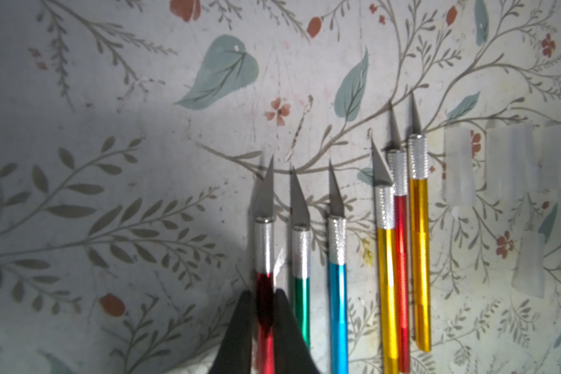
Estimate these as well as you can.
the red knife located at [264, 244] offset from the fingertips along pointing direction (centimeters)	0.8
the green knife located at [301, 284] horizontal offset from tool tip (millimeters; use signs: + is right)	17
